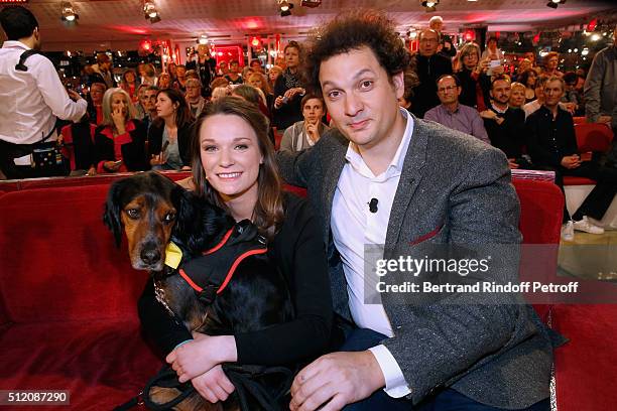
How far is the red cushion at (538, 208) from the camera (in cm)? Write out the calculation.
Edges: (538, 180), (538, 244)
Actual size ≈ 26.4 cm
Size in pixels = 244 - 180 = 64 px
Focal length ≈ 460 px
Depth = focal length · actual size / size in pixels = 460 · 26.4 / 64 = 189.8 cm
